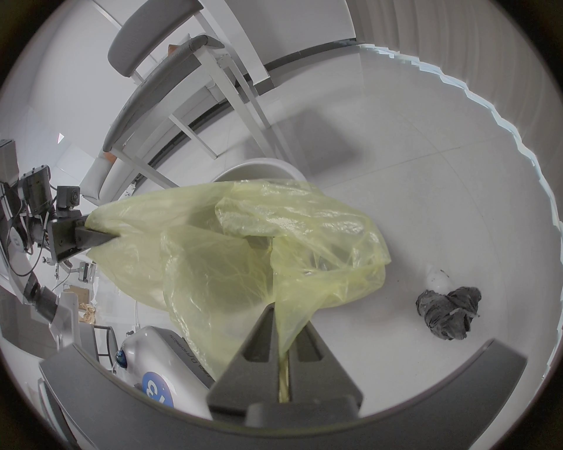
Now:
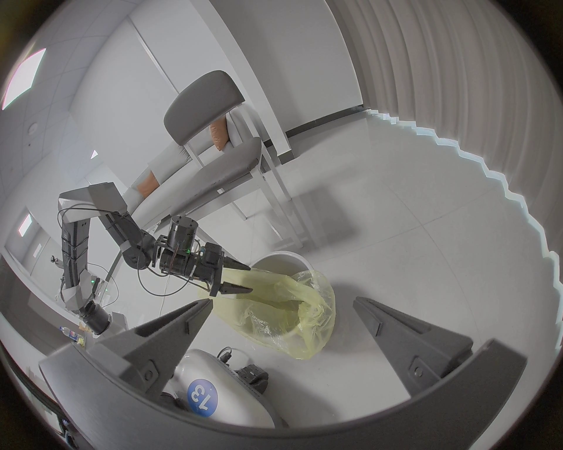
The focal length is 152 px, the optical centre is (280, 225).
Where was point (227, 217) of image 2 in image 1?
[197, 160]
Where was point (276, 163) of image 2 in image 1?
[252, 92]
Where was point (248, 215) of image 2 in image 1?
[219, 152]
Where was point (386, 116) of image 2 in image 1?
[383, 50]
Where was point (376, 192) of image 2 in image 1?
[379, 114]
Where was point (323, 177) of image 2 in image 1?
[311, 100]
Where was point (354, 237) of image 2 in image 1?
[355, 161]
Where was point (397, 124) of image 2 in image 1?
[397, 58]
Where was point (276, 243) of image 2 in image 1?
hidden
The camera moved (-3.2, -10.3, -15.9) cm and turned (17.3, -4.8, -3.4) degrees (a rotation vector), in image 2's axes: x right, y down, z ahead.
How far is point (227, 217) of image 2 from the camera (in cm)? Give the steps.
In image 1: (197, 160)
Lens distortion: too large to triangulate
Depth ≈ 116.2 cm
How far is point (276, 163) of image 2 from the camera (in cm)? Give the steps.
In image 1: (252, 92)
Lens distortion: too large to triangulate
Depth ≈ 143.0 cm
